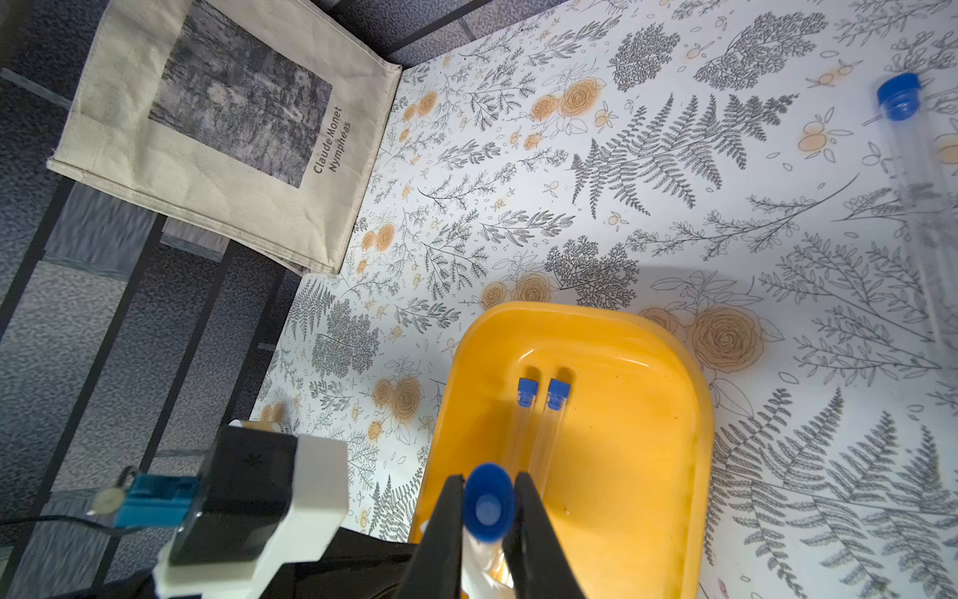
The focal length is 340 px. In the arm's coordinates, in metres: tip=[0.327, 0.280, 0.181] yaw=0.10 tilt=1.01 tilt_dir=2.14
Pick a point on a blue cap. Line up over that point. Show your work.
Blue cap: pixel (487, 493)
Spot straight below the gripper: (631, 471)
Error right in the picture ≈ 0.007 m (as if seen from straight overhead; perspective puts the point's pixel left of the landing spot)
Error up in the picture ≈ 0.001 m
Picture right, in the arm's axes = (cos(yaw), sin(yaw)) = (cos(0.10), sin(0.10)) = (0.995, 0.100)
Picture up, in the arm's axes = (-sin(yaw), cos(yaw)) = (-0.100, 0.995)
Move = error right × picture right + error up × picture up = 0.007 × (0.995, 0.100) + 0.001 × (-0.100, 0.995) = (0.007, 0.002) m
Target = tip + move = (0.327, 0.280) + (0.007, 0.002) = (0.334, 0.282) m
Length of the move = √(0.007² + 0.002²) = 0.007 m
Lined up before moving (within 0.02 m)? 0.007 < 0.02, so yes
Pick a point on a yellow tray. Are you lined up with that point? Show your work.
Yellow tray: pixel (626, 489)
Spot straight below the gripper: (631, 471)
Error right in the picture ≈ -0.005 m
Error up in the picture ≈ -0.010 m
Picture right, in the arm's axes = (cos(yaw), sin(yaw)) = (cos(0.10), sin(0.10)) = (0.995, 0.100)
Picture up, in the arm's axes = (-sin(yaw), cos(yaw)) = (-0.100, 0.995)
Move = error right × picture right + error up × picture up = -0.005 × (0.995, 0.100) + (-0.010) × (-0.100, 0.995) = (-0.004, -0.010) m
Target = tip + move = (0.327, 0.280) + (-0.004, -0.010) = (0.323, 0.270) m
Length of the move = √((-0.004)² + (-0.010)²) = 0.011 m
Lined up (within 0.02 m)? 0.011 < 0.02, so yes
